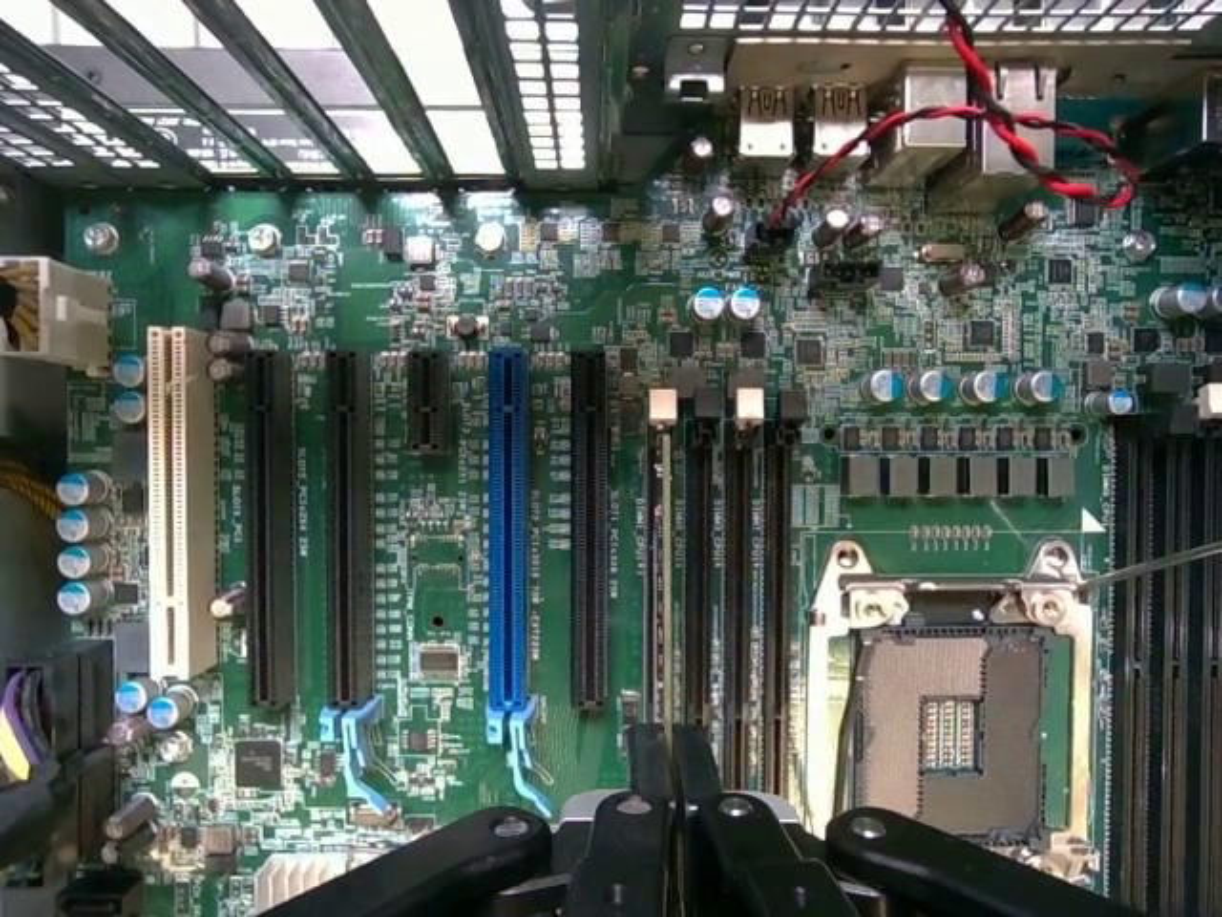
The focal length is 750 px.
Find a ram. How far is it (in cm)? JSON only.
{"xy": [659, 575], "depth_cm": 19.7}
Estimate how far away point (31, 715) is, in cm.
16.4
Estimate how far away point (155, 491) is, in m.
0.181
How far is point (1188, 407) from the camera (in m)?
0.181
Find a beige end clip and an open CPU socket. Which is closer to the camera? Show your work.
Beige end clip: pixel (663, 405), depth ≈ 17.8 cm
Open CPU socket: pixel (955, 717), depth ≈ 19.8 cm
Depths: 17.8 < 19.8
Closer: beige end clip
